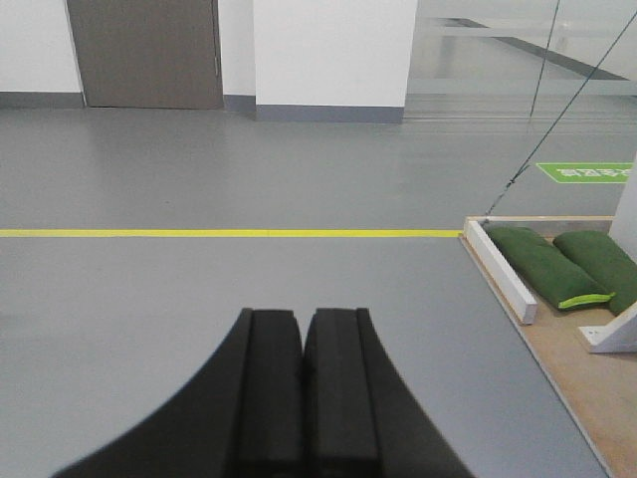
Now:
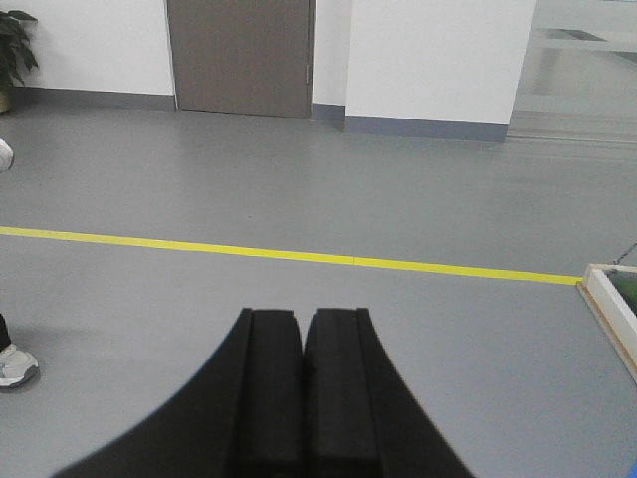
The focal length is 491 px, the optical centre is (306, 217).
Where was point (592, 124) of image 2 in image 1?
[476, 103]
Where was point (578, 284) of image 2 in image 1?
[460, 235]
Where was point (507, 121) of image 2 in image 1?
[402, 104]
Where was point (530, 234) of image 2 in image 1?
[422, 199]
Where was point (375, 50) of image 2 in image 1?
[278, 41]
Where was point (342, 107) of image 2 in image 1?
[253, 97]
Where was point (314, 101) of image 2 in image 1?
[225, 92]
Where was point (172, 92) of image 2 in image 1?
[79, 89]
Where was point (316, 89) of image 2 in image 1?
[225, 81]
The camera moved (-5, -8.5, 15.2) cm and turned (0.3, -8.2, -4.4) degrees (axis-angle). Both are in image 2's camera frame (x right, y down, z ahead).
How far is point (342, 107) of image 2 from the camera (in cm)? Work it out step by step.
Same point in image 1: (253, 97)
Lens distortion: small
With the camera's turn undone = (253, 97) rotated by (-0.3, 8.2, 4.4) degrees = (333, 99)
Parallax in x = 333 − 342 = -9 px, too small to triangulate
Estimated depth ≈ 314.3 cm
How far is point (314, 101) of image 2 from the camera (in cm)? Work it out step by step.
Same point in image 1: (225, 92)
Lens distortion: small
With the camera's turn undone = (225, 92) rotated by (-0.3, 8.2, 4.4) degrees = (306, 93)
Parallax in x = 306 − 314 = -8 px, too small to triangulate
Estimated depth ≈ 317.0 cm
